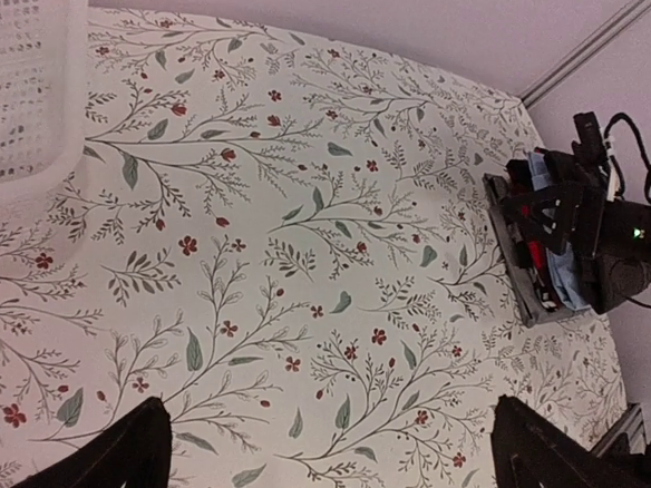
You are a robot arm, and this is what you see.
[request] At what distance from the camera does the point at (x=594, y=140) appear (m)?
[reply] 0.296
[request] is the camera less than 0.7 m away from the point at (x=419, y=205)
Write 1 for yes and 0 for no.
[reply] 1
